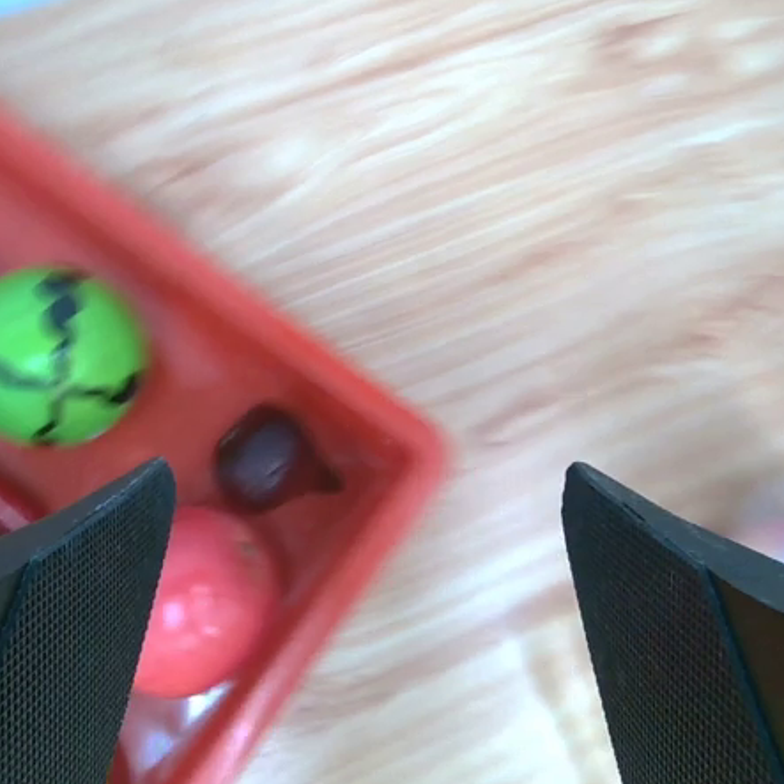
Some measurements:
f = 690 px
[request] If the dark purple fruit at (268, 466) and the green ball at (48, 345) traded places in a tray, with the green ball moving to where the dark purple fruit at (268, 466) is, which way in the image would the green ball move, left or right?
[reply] right
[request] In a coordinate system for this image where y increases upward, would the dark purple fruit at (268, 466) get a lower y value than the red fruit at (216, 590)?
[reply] no
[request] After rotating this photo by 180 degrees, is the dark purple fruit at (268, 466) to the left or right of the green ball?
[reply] left
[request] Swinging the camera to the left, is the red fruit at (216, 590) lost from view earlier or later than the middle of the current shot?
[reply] later
